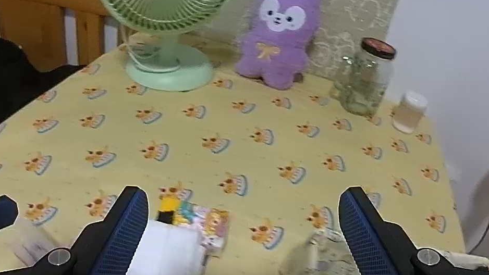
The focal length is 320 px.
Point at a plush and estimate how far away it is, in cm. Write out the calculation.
Pixel: (286, 11)
Edge pixels: (252, 18), (308, 41)
Apparent size = sqrt((308 - 252)^2 + (41 - 18)^2) = 61 px
True size: about 11.9 cm
Distance from the camera = focal length * true size / apparent size = 320 * 11.9 / 61 = 62.4 cm
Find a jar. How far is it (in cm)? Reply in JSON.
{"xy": [362, 96], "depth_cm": 58.6}
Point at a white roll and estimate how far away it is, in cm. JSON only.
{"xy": [168, 262], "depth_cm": 25.9}
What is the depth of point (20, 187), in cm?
31.8
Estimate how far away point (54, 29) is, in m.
0.85
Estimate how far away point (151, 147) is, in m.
0.43
